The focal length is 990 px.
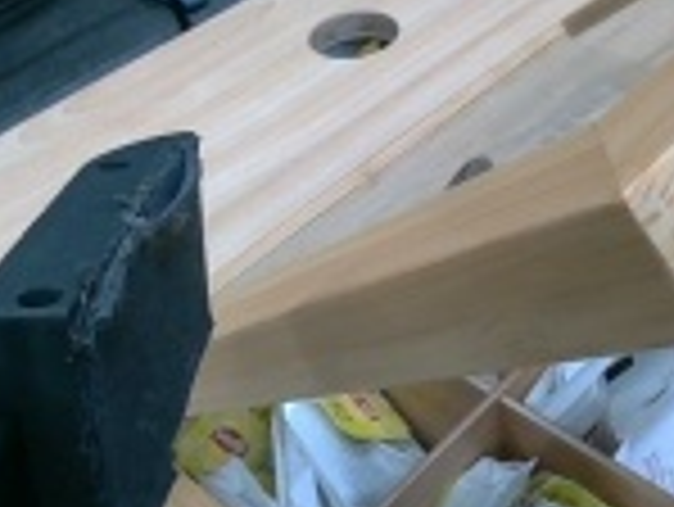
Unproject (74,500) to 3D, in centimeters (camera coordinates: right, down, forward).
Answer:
(-2.1, 2.0, 8.1)

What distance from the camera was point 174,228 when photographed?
9.9 cm

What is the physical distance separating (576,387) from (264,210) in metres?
0.218

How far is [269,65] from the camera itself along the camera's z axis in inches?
20.76

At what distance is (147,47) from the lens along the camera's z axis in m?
1.908

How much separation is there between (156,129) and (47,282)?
42.9 cm

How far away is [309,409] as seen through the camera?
270mm

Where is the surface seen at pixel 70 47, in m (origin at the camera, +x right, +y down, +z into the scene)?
(-0.517, -0.403, 1.951)

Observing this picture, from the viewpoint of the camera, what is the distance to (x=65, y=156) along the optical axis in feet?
1.619

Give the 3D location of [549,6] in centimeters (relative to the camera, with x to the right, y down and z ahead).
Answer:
(11.7, -13.6, 53.0)

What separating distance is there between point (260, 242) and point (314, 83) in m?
0.121

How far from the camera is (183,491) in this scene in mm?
243

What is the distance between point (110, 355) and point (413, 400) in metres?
0.199

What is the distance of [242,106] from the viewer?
0.502 metres

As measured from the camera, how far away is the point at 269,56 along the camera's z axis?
532mm

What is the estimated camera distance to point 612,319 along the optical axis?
80 millimetres

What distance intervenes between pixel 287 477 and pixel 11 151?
305 millimetres

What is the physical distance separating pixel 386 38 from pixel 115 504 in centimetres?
47.3
